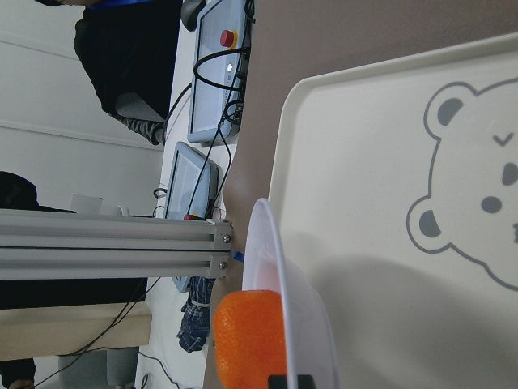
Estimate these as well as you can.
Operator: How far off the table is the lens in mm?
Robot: 206 mm
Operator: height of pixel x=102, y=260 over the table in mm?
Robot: 144 mm
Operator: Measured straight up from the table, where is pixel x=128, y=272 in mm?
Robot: 116 mm
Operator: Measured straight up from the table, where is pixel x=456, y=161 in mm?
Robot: 0 mm
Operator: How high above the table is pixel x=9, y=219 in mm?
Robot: 228 mm
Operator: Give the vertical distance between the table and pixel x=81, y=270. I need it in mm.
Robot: 162 mm
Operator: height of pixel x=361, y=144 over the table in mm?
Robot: 0 mm
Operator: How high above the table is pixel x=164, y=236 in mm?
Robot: 82 mm
